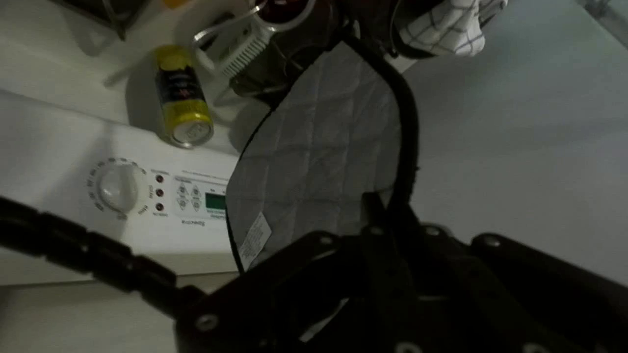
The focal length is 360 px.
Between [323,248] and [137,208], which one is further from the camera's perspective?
[137,208]

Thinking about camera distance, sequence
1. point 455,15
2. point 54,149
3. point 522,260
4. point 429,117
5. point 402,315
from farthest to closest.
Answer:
point 429,117 > point 455,15 > point 54,149 > point 522,260 > point 402,315

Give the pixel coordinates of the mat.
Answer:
(318,147)

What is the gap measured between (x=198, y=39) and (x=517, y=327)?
0.52m

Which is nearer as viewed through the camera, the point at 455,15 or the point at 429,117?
the point at 455,15

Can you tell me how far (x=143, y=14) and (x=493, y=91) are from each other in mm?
583

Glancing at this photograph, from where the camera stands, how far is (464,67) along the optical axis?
0.70m

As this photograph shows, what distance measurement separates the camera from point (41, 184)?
0.39 m

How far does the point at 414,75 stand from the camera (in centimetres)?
76.2

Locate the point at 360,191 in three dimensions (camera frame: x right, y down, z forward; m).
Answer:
(0.022, 0.007, 0.174)

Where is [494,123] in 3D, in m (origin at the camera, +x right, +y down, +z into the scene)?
(0.323, -0.099, 0.650)

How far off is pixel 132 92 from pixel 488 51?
0.62 metres

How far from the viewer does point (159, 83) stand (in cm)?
47.7

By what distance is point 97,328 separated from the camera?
464mm

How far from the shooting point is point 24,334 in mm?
412

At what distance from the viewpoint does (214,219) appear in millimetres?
507

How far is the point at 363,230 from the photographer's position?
130 millimetres

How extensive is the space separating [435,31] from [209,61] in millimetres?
324
